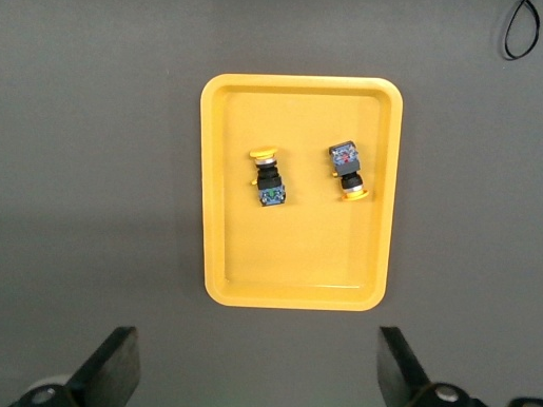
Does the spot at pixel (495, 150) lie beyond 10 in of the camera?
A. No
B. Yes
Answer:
B.
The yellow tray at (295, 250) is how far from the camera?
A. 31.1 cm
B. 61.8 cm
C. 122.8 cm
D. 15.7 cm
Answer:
B.
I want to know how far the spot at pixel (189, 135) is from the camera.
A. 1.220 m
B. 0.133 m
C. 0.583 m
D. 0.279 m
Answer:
C.
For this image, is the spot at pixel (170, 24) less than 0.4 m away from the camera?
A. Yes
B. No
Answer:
B.
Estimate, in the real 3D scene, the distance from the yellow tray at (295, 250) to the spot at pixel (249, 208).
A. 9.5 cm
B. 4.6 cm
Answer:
A.
